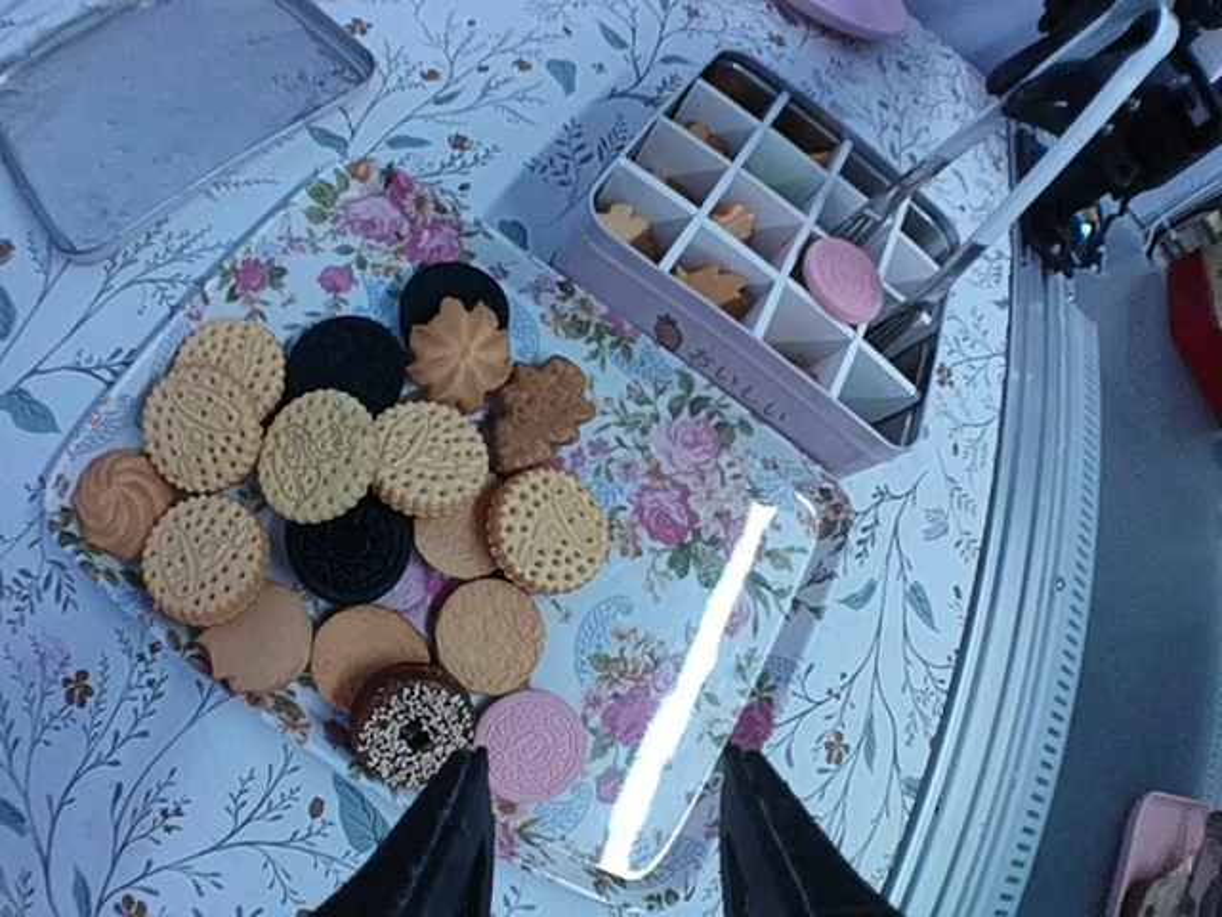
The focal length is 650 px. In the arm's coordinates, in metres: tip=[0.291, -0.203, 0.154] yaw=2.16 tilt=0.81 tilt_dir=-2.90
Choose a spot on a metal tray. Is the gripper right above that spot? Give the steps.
Metal tray: at (138, 100)
Spot straight below the gripper: (475, 704)
Gap right in the picture ≈ -0.204 m
Gap up in the picture ≈ 0.267 m
Picture right, in the arm's axes = (cos(yaw), sin(yaw)) = (cos(2.16), sin(2.16)) = (-0.556, 0.831)
Picture up, in the arm's axes = (-sin(yaw), cos(yaw)) = (-0.831, -0.556)
Move = gap right × picture right + gap up × picture up = -0.204 × (-0.556, 0.831) + 0.267 × (-0.831, -0.556) = (-0.108, -0.318) m
New position = tip + move = (0.291, -0.203) + (-0.108, -0.318) = (0.183, -0.521) m
Distance to move = √((-0.108)² + (-0.318)²) = 0.336 m
Lined up (within 0.02 m)? 0.336 ≥ 0.02, so no
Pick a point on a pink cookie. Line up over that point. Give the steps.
Pink cookie: at (531, 734)
Spot straight below the gripper: (475, 704)
Gap right in the picture ≈ 0.021 m
Gap up in the picture ≈ -0.012 m
Picture right, in the arm's axes = (cos(yaw), sin(yaw)) = (cos(2.16), sin(2.16)) = (-0.556, 0.831)
Picture up, in the arm's axes = (-sin(yaw), cos(yaw)) = (-0.831, -0.556)
Move = gap right × picture right + gap up × picture up = 0.021 × (-0.556, 0.831) + (-0.012) × (-0.831, -0.556) = (-0.002, 0.024) m
New position = tip + move = (0.291, -0.203) + (-0.002, 0.024) = (0.289, -0.179) m
Distance to move = √((-0.002)² + 0.024²) = 0.024 m
Lined up before the move (within 0.02 m)? 0.024 ≥ 0.02, so no
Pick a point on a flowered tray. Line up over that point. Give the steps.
Flowered tray: at (728, 524)
Spot straight below the gripper: (475, 704)
Gap right in the picture ≈ 0.110 m
Gap up in the picture ≈ 0.076 m
Picture right, in the arm's axes = (cos(yaw), sin(yaw)) = (cos(2.16), sin(2.16)) = (-0.556, 0.831)
Picture up, in the arm's axes = (-sin(yaw), cos(yaw)) = (-0.831, -0.556)
Move = gap right × picture right + gap up × picture up = 0.110 × (-0.556, 0.831) + 0.076 × (-0.831, -0.556) = (-0.124, 0.049) m
New position = tip + move = (0.291, -0.203) + (-0.124, 0.049) = (0.167, -0.154) m
Distance to move = √((-0.124)² + 0.049²) = 0.133 m
Lined up before the move (within 0.02 m)? 0.133 ≥ 0.02, so no
